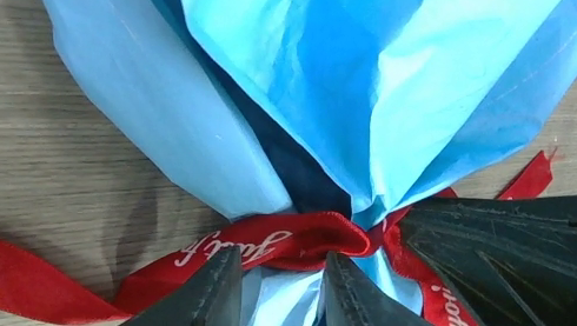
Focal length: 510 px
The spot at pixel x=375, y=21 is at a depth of thirteen centimetres.
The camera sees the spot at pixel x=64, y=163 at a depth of seventeen centimetres.
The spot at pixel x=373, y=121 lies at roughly thirteen centimetres from the camera.
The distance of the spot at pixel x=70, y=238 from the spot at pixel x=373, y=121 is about eleven centimetres.
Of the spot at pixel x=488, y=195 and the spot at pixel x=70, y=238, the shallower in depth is the spot at pixel x=70, y=238.
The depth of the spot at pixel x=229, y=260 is thirteen centimetres.
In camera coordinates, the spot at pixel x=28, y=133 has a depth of sixteen centimetres.
